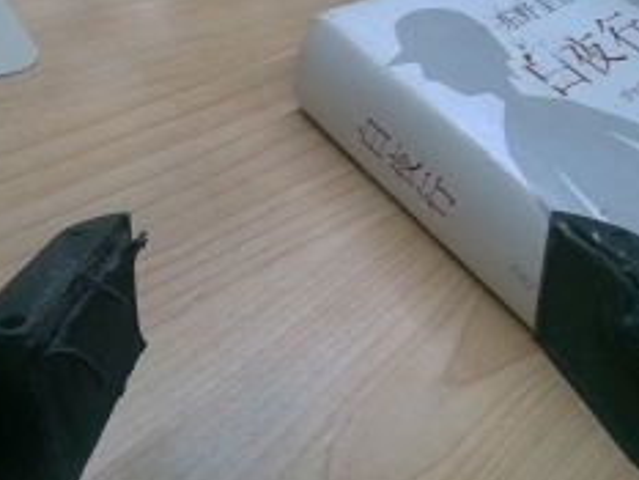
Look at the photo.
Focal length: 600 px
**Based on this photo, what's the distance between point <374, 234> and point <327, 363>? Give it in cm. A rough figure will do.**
About 5 cm.

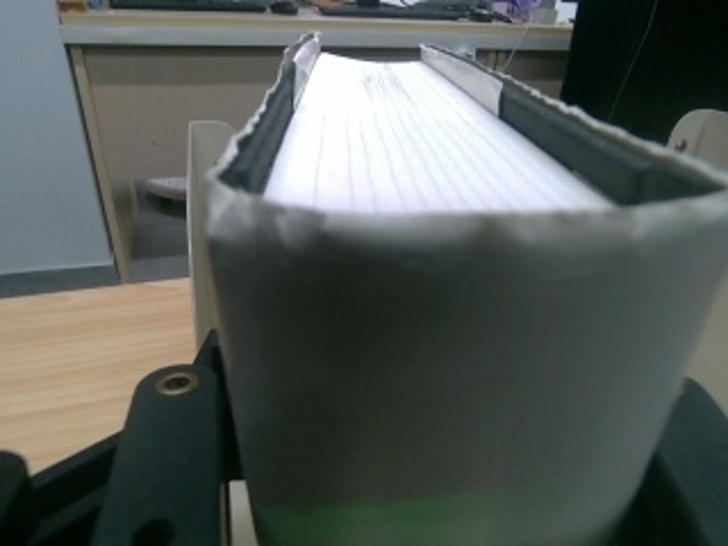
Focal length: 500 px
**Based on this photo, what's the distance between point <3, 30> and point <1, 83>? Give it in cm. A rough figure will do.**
About 12 cm.

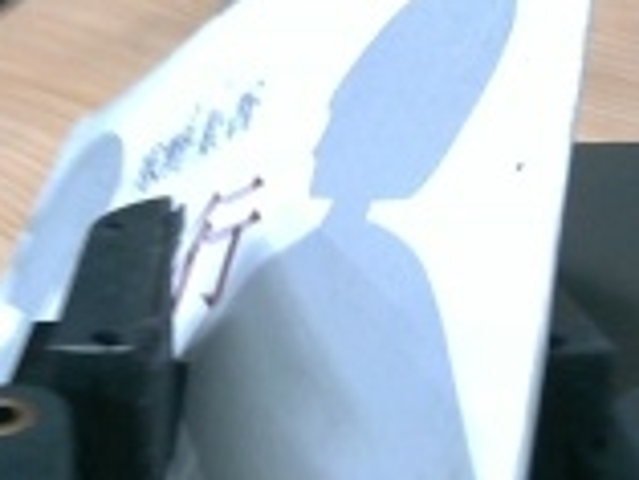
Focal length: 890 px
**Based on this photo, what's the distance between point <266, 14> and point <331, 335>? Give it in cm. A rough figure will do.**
About 9 cm.

